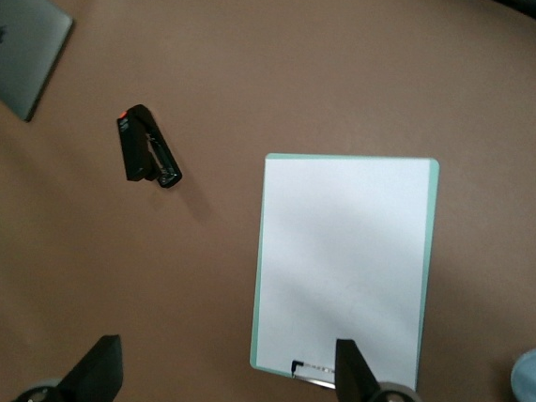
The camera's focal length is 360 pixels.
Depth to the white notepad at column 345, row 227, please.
Roughly 47.5 cm

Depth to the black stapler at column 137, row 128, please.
Roughly 52.9 cm

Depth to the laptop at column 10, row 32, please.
Roughly 68.9 cm

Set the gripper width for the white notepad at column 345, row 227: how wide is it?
Roughly 22.0 cm

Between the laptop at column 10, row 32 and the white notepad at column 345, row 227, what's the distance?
Roughly 72.4 cm

